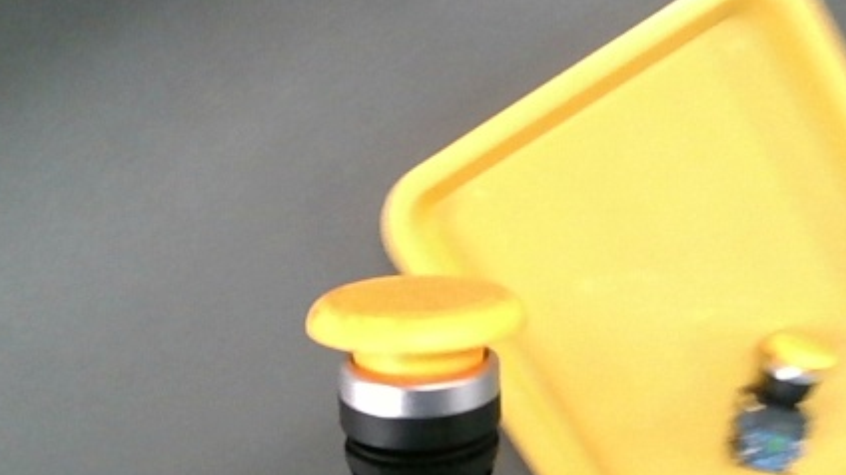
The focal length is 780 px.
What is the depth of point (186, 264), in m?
0.492
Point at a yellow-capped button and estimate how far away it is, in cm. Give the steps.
Location: (406, 328)
Endpoints: (306, 329), (517, 329)
Size in the image = 517 - 306 = 211 px
Actual size ~ 3.7 cm
Depth = focal length * actual size / size in the image = 780 * 3.7 / 211 = 13.7 cm
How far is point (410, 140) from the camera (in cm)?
46.4
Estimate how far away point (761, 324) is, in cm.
46.8
